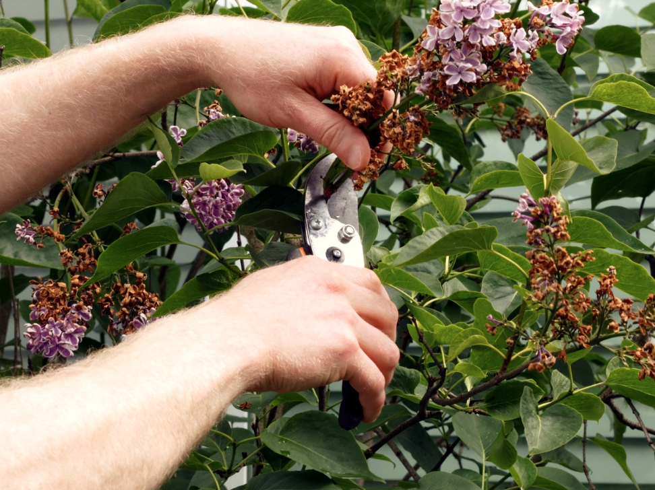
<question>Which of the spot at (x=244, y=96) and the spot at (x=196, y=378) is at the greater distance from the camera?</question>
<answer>The spot at (x=244, y=96) is further.</answer>
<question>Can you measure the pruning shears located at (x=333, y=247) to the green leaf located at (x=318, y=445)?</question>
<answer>~14.0 centimetres</answer>
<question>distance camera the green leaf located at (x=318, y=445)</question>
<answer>Close to 70.4 centimetres.</answer>
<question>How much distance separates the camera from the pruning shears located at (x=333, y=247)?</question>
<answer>Close to 69.9 centimetres.</answer>
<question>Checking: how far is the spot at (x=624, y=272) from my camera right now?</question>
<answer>Roughly 66.6 centimetres from the viewpoint.</answer>
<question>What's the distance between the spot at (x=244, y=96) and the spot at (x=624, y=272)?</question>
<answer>Approximately 28.9 centimetres.</answer>
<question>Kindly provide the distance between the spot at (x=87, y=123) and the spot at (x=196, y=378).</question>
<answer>Around 31.3 centimetres, point to point.</answer>
